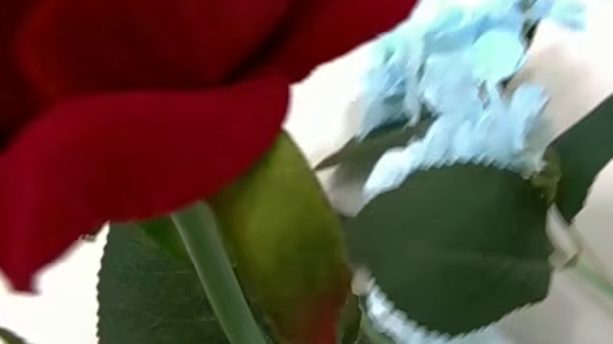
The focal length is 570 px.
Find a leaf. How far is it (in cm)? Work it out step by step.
Location: (461, 249)
Edge pixels: (378, 284), (545, 204)
Apparent size = sqrt((545 - 378)**2 + (284 - 204)**2) = 185 px
Actual size ~ 9.1 cm
Distance = focal length * actual size / apparent size = 570 * 9.1 / 185 = 28.0 cm
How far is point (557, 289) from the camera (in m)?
0.351
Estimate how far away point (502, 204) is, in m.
0.270
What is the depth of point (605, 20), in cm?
50.9
